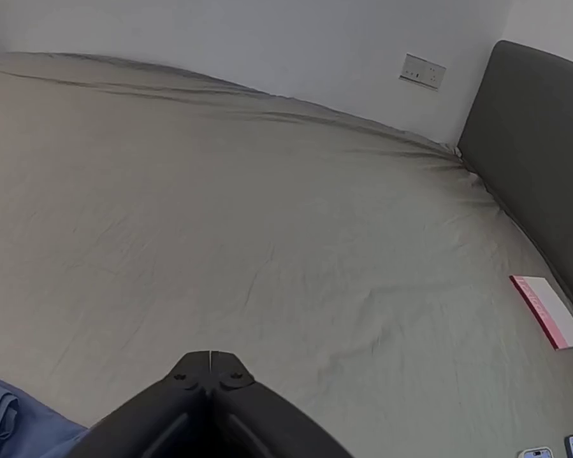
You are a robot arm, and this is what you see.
[request] From where the camera sits, does the spot at pixel column 123, row 1 lie nearer than the spot at pixel column 403, row 127?
[reply] Yes
[request] what is distance of the spot at pixel column 4, row 136 to the camera
[centimetres]
[reply] It's about 60.7 centimetres away.
[request] What's the distance from my viewpoint to the spot at pixel column 271, row 22 in centimetres?
[reply] Around 117.8 centimetres.
[request] For my depth test, please say which of the spot at pixel column 503, row 10 and the spot at pixel column 92, row 139 is the farther object.
[reply] That's the spot at pixel column 503, row 10.
[request] What's the distance from my viewpoint to the spot at pixel column 273, row 325 in centimetres?
[reply] About 46.0 centimetres.
